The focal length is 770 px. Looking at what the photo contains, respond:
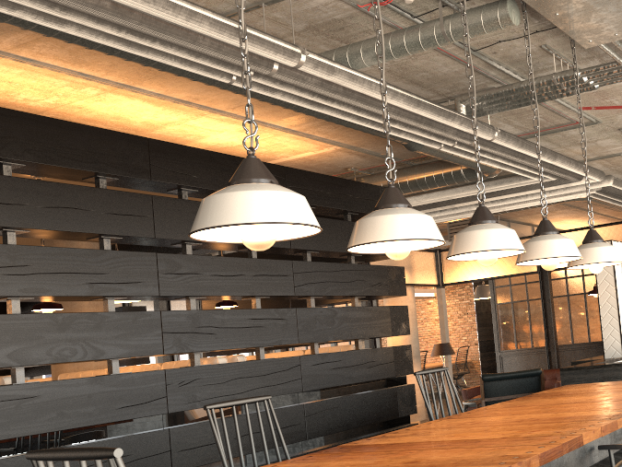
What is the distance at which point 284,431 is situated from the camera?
20.5ft

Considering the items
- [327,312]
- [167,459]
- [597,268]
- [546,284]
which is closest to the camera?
[597,268]

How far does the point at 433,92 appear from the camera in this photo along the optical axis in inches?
237

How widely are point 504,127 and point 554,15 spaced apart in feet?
9.96

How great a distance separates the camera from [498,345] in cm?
1315

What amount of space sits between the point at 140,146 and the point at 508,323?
8.72m

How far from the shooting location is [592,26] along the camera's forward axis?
4122 mm

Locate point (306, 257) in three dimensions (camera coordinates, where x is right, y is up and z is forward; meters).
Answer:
(-0.03, -0.20, 6.95)

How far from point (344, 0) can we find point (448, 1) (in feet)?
1.85

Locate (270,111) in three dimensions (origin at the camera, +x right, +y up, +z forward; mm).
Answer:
(-278, 935, 6493)

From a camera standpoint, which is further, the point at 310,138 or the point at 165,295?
the point at 310,138

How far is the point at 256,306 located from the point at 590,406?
3.37 metres

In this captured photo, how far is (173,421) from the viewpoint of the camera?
18.5ft

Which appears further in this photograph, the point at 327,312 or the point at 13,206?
the point at 327,312

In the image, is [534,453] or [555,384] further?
[555,384]

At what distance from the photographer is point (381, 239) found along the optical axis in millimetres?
2777

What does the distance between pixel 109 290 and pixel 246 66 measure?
10.4 feet

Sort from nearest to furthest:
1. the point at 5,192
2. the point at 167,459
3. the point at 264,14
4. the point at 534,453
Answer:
the point at 534,453 < the point at 264,14 < the point at 5,192 < the point at 167,459

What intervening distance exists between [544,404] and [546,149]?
125 inches

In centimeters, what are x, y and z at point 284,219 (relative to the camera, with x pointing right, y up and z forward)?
(-7, 4, 229)

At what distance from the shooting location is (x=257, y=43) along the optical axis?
162 inches

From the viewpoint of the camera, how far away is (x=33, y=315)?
5081mm

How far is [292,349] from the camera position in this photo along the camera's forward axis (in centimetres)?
1628
